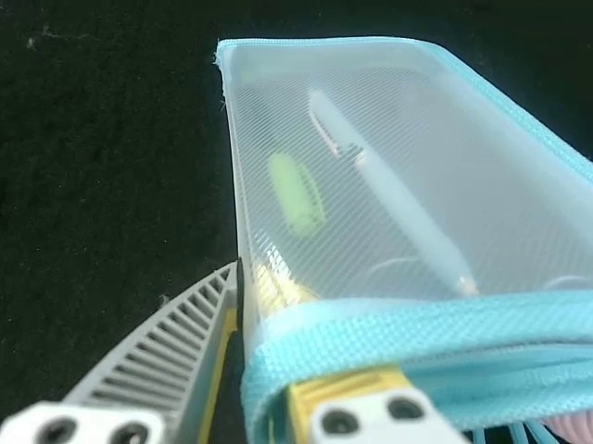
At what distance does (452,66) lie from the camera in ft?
0.83

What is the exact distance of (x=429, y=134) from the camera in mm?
201

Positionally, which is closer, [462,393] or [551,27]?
[462,393]

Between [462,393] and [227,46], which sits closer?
[462,393]

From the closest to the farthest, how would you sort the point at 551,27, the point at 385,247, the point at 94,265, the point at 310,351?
the point at 310,351, the point at 385,247, the point at 94,265, the point at 551,27

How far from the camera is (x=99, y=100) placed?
0.817 feet

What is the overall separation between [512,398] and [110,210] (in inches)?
7.95

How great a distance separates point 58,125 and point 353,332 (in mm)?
230

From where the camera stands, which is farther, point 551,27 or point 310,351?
point 551,27

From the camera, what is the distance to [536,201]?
17.3 cm

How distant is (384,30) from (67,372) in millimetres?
274

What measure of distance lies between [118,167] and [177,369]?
0.593 ft

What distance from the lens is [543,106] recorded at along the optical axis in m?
0.27

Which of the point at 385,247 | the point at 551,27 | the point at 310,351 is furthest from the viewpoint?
the point at 551,27

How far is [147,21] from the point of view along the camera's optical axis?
0.27 meters

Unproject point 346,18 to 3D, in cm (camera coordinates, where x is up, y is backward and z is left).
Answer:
(13.3, -28.4, -4.1)

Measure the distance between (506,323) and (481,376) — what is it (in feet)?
0.05

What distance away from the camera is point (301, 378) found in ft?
0.23

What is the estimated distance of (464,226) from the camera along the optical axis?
169 mm

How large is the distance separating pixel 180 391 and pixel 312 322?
0.03 meters

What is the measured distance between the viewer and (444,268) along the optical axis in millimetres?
158

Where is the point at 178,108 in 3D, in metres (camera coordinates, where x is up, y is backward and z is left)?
(0.064, -0.251, 0.064)

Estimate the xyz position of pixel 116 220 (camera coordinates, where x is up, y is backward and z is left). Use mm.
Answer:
(-2, -226, 91)
